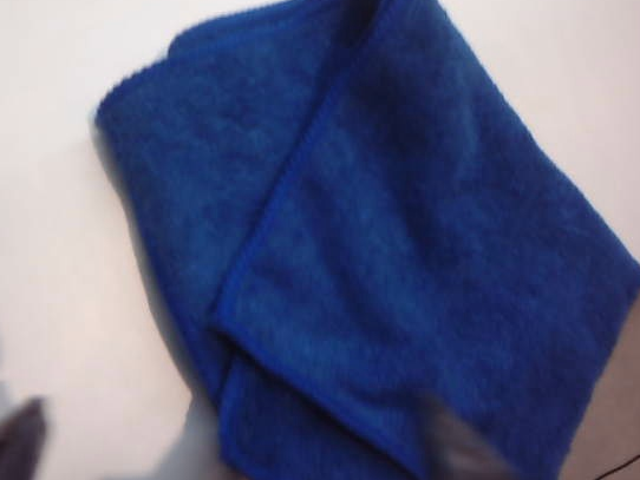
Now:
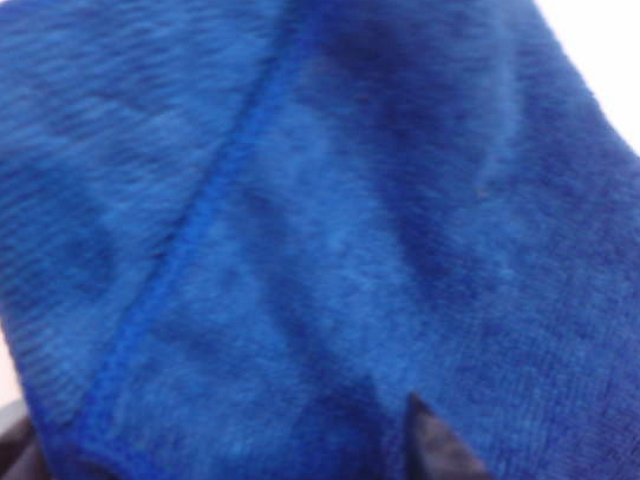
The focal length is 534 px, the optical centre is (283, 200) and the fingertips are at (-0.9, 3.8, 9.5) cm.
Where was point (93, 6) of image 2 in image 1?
[217, 62]
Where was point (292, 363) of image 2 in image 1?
[339, 298]
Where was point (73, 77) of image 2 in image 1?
[208, 104]
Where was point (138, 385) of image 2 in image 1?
[246, 298]
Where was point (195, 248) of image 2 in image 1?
[276, 215]
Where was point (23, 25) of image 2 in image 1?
[180, 72]
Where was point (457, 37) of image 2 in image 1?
[435, 85]
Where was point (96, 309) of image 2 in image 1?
[218, 250]
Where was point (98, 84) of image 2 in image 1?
[221, 109]
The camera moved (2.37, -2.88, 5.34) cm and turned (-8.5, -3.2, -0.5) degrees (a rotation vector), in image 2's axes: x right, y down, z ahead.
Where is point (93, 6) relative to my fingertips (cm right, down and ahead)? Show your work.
Same point in image 1: (217, 62)
Lens distortion: small
With the camera's turn undone = (217, 62) rotated by (8.5, 3.2, 0.5) degrees = (246, -26)
Parallax in x = 246 - 93 = 153 px
Pixels from centre = 246 - 283 = -37 px
Depth = (focal length * move right - pixels from centre * move ahead) / parallax = (534 * 2.37 - (-37) * 5.34) / 153 = (1265.58 - (-197.58)) / 153 = 1463.16 / 153 = 9.6 cm
Right of the camera = (x - centre x) * depth / focal length = (93 - 283) * 9.6 / 534 = -3.4 cm
Down from the camera = (y - centre y) * depth / focal length = (6 - 200) * 9.6 / 534 = -3.5 cm
From the fingertips = (right, down, depth) - fingertips = (-3.4, -3.5, 9.6) - (-0.9, 3.8, 9.5) = (-2.5, -7.3, 0.1) cm
Is that point where the fingertips would close? no
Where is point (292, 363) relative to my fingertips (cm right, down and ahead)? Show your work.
Same point in image 1: (339, 298)
Lens distortion: small
With the camera's turn undone = (339, 298) rotated by (8.5, 3.2, 0.5) degrees = (368, 219)
Parallax in y = 219 - 363 = -144 px
Pixels from centre = 219 - 200 = 19 px
Depth = (focal length * move down - pixels from centre * move ahead) / parallax = (534 * (-2.88) - 19 * 5.34) / (-144) = (-1537.92 - 101.46) / (-144) = -1639.38 / (-144) = 11.4 cm
Right of the camera = (x - centre x) * depth / focal length = (292 - 283) * 11.4 / 534 = 0.2 cm
Down from the camera = (y - centre y) * depth / focal length = (363 - 200) * 11.4 / 534 = 3.5 cm
From the fingertips = (right, down, depth) - fingertips = (0.2, 3.5, 11.4) - (-0.9, 3.8, 9.5) = (1.1, -0.3, 1.9) cm
Is that point where the fingertips would close? no
